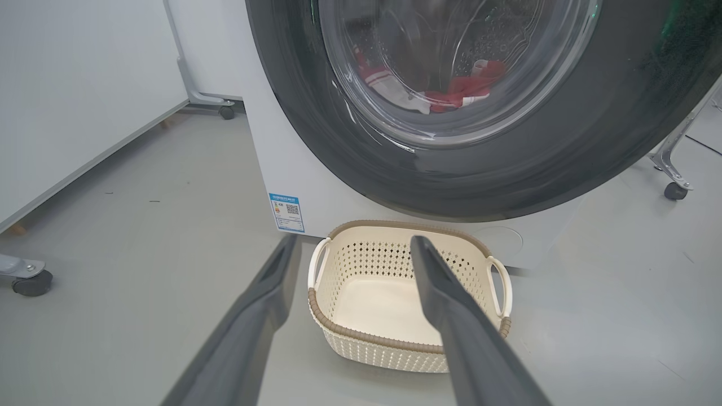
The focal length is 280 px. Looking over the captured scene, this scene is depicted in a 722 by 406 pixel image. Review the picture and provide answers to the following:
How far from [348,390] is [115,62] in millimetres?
1104

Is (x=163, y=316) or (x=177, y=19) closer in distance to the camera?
(x=163, y=316)

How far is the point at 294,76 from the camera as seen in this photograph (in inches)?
15.09

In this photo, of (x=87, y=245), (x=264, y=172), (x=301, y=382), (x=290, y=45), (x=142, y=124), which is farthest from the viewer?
(x=142, y=124)

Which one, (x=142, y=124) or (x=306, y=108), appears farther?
(x=142, y=124)

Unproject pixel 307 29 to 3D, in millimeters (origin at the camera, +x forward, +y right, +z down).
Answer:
(366, -73, -255)

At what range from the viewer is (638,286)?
0.61 meters

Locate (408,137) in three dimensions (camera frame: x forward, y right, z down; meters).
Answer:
(0.420, 0.071, -0.122)

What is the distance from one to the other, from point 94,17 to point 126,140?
0.35 metres

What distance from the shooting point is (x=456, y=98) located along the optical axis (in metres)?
0.42

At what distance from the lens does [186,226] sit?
2.307 feet

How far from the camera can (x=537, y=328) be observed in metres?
0.53

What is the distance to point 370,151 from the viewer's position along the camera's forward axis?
1.377 feet

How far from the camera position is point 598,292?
592 mm

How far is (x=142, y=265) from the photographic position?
61.0 centimetres

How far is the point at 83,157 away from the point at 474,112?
1.04 metres

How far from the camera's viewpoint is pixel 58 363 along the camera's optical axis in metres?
0.44

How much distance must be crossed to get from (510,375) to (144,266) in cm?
76.4

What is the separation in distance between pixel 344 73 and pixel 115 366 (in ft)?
2.03

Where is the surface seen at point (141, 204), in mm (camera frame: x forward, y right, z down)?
(761, -624, -35)

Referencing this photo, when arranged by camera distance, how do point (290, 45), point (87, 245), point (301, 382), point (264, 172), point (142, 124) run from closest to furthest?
point (290, 45) → point (301, 382) → point (264, 172) → point (87, 245) → point (142, 124)

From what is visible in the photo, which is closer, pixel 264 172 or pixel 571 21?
pixel 571 21

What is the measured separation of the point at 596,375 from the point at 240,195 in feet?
2.98
